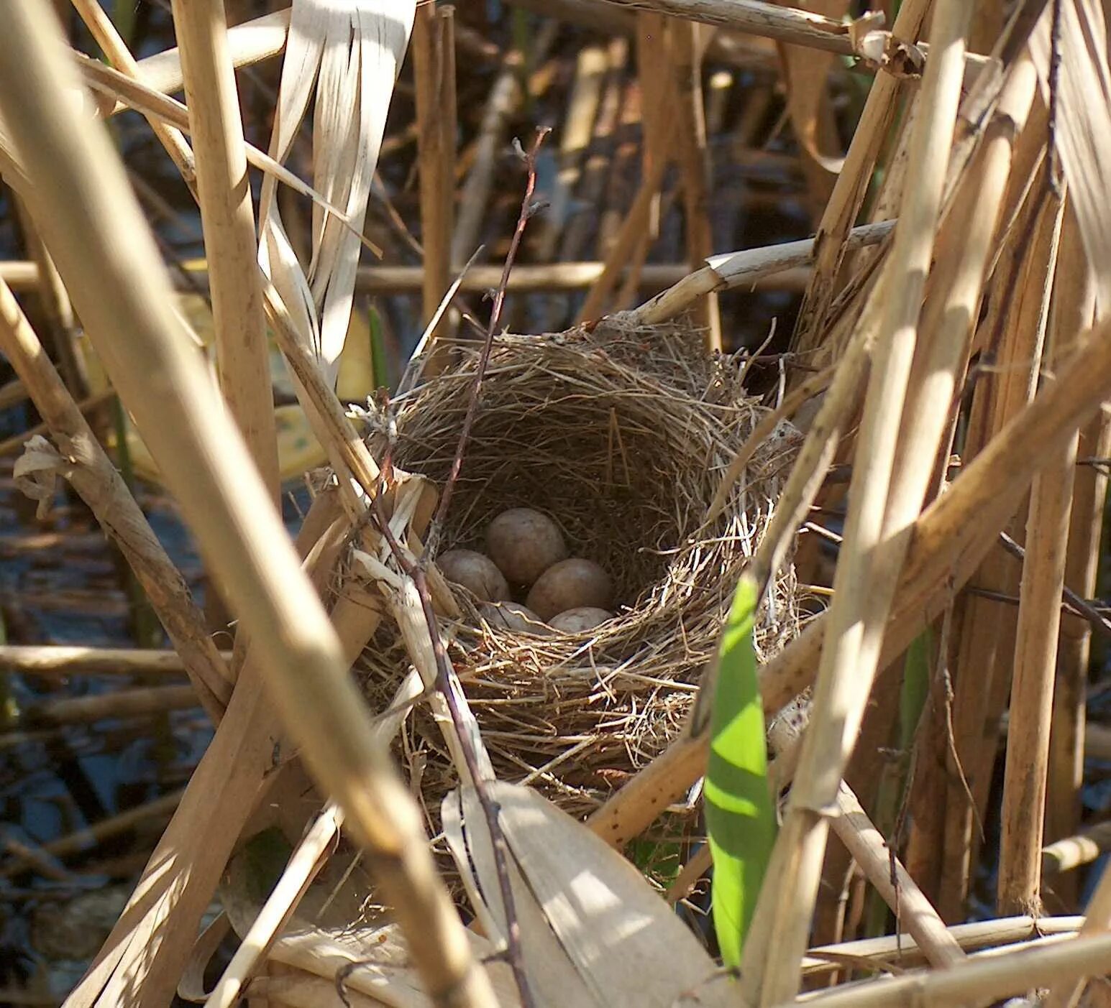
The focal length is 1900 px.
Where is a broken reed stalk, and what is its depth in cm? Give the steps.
Position in the image: (1000, 575)
Opposite edges: (956, 919), (1033, 120)
Apparent size = √((1033 - 956)² + (919 - 120)²) = 803 px
True size ≈ 21.6 cm
Depth = focal length × true size / apparent size = 1900 × 21.6 / 803 = 51.1 cm
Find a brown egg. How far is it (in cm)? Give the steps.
Position in the image: (570, 588)
Opposite edges: (526, 600), (609, 580)
Apparent size = √((609 - 526)² + (600 - 580)²) = 85 px
True size ≈ 2.3 cm
Depth = focal length × true size / apparent size = 1900 × 2.3 / 85 = 51.4 cm
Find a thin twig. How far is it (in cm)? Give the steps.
Position in the image: (488, 343)
Opposite edges: (428, 556), (544, 126)
Apparent size = √((544 - 428)² + (556 - 126)²) = 445 px
True size ≈ 9.8 cm
Depth = focal length × true size / apparent size = 1900 × 9.8 / 445 = 41.8 cm
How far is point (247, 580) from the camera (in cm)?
23.8
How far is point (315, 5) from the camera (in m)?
0.394
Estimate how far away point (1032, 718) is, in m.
0.393
